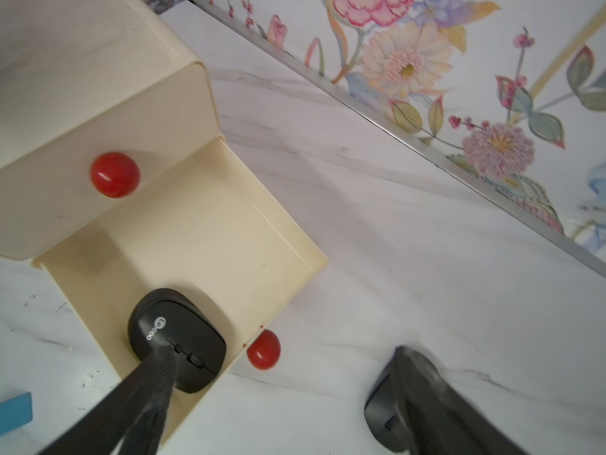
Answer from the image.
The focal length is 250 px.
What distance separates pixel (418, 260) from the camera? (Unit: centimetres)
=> 37.2
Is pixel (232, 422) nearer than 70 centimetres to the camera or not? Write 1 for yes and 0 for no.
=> 1
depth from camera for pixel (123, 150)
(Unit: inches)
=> 6.8
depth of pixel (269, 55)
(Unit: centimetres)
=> 52.8
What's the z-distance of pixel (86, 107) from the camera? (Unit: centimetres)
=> 14.9
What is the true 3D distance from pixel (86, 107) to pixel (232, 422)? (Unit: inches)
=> 12.3
